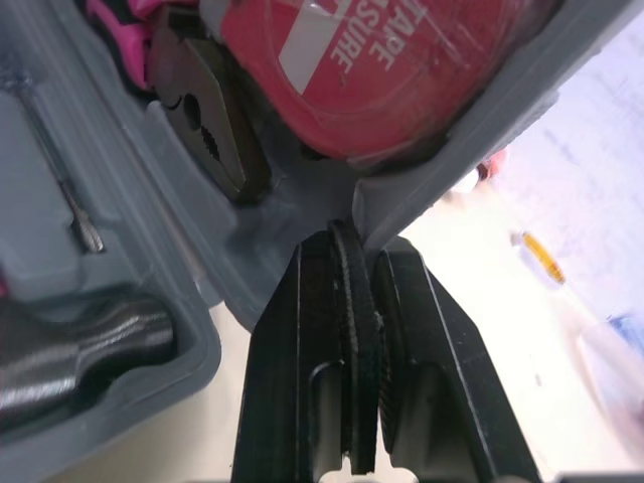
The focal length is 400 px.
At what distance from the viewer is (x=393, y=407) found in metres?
0.062

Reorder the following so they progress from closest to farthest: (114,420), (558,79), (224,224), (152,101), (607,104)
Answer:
(558,79) < (114,420) < (224,224) < (152,101) < (607,104)

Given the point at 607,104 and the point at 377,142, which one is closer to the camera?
the point at 377,142

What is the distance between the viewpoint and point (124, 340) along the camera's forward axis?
0.337ft

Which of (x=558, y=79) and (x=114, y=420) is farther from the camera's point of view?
(x=114, y=420)

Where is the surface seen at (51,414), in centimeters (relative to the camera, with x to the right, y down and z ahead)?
(-6.0, 3.8, 8.7)

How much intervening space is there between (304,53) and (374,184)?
0.089 feet

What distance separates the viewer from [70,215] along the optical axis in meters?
0.110

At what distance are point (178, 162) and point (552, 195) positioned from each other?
55.4cm

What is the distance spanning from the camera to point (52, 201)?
10.9 centimetres

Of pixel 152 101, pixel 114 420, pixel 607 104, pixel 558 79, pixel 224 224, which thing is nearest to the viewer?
pixel 558 79

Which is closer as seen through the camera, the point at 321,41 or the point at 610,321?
the point at 321,41

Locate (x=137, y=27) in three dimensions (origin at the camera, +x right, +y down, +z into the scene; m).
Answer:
(-0.062, -0.072, 0.132)

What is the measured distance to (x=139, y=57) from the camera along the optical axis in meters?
0.133

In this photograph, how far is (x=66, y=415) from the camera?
88 millimetres

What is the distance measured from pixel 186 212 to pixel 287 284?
0.207 feet

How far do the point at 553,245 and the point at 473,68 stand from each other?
0.570 meters

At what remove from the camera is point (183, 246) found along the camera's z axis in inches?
4.65

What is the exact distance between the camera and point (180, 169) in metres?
0.122

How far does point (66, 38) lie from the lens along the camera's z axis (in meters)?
0.137

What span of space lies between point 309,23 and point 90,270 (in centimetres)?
8.5

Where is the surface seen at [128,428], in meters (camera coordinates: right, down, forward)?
(-0.045, 0.042, 0.090)

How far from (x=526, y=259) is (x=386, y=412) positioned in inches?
22.21
